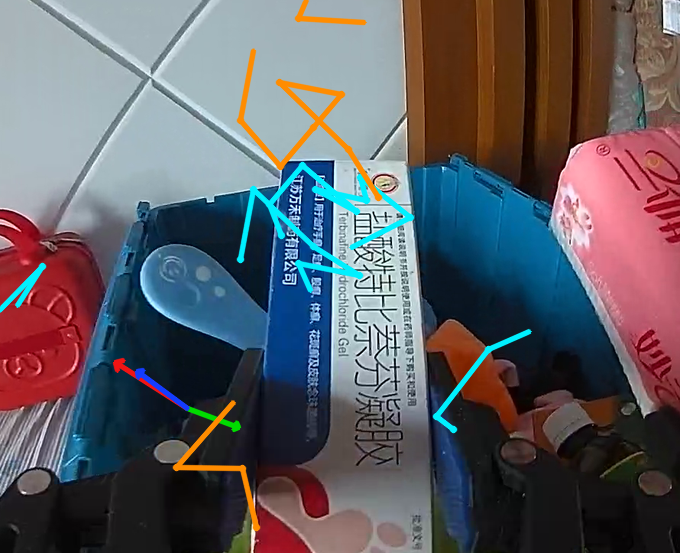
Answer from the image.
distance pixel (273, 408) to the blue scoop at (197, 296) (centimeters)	19.2
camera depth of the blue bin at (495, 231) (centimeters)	46.8
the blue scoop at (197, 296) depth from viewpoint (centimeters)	27.1
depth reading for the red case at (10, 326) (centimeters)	50.8
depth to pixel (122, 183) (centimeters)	65.8
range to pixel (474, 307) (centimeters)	53.0
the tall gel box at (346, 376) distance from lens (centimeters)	9.6
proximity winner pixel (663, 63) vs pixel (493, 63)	pixel (493, 63)
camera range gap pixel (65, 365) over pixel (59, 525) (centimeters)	50.2
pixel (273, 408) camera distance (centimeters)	9.4
